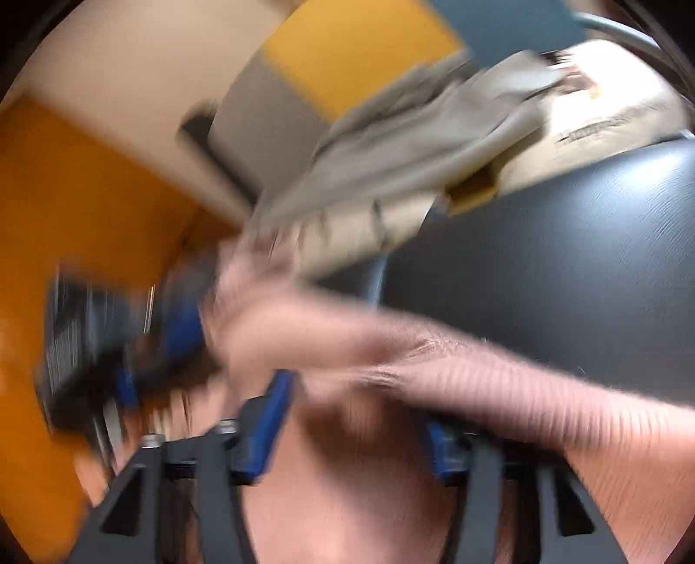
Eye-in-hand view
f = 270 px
Give the depth of the sweater at (x=478, y=373) relative to the camera. Reply in plain English. I'd say 66 millimeters.
Which is the closer of the two, the surface at (x=470, y=424) or the surface at (x=294, y=241)? Reply in plain English. The surface at (x=470, y=424).
how far away is the surface at (x=355, y=76) from the camera in this shot
Reply in plain English. The depth is 452 millimeters.
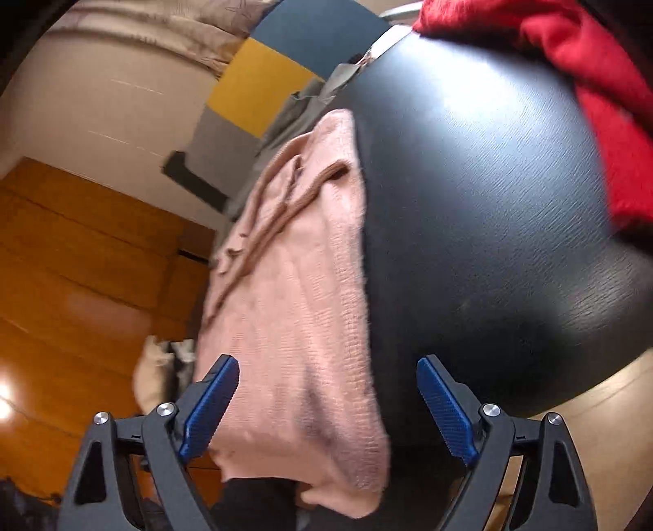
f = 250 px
Give the depth of the surface at (x=252, y=77) relative to the camera. Reply in plain English. I'd say 708 millimeters.
Which is the closer of the two, the surface at (x=227, y=101) or the surface at (x=337, y=319)? Reply in plain English. The surface at (x=337, y=319).
how far away is the surface at (x=242, y=95) from the camera in this shot
Reply in plain English. The depth is 770 millimeters.
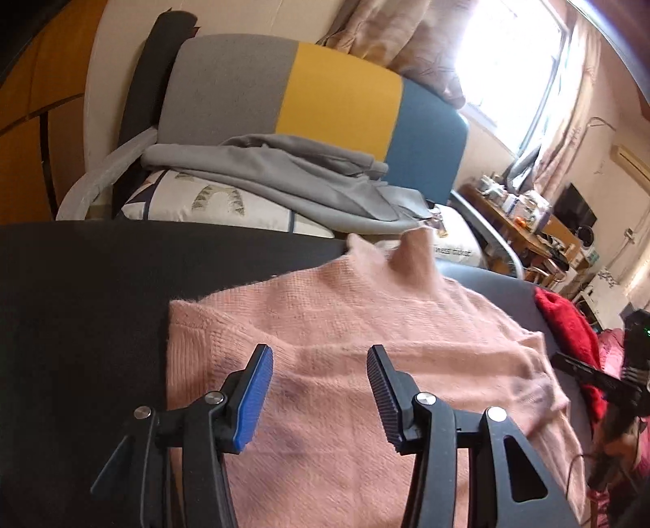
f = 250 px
Give the depth of the white cushion at (x=454, y=247) relative to the camera. Reply in plain English. I'd say 715 millimeters.
Which is the closer of the two, the surface at (x=432, y=137) or the surface at (x=241, y=301)? Reply in plain English. The surface at (x=241, y=301).
how far away is the surface at (x=253, y=282) from the camera in this shot
Reply in plain English. The depth is 243 millimeters.
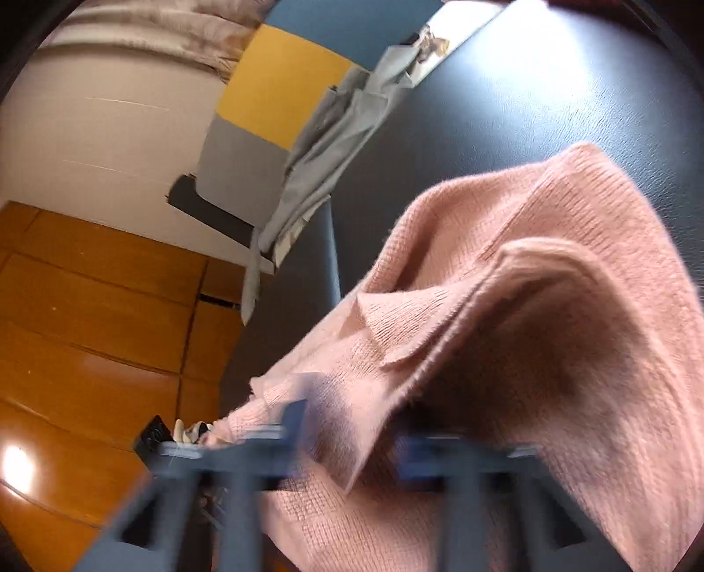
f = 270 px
Give the depth of the surface at (x=193, y=271) relative to the camera. Reply in plain English. I'd say 1269 millimeters.
Which is the closer of the two, the surface at (x=141, y=346) or the surface at (x=224, y=328)? Reply in plain English. The surface at (x=141, y=346).
how far away is the surface at (x=279, y=156) from the camera in this shot
Reply in plain English. The depth is 799 millimeters.
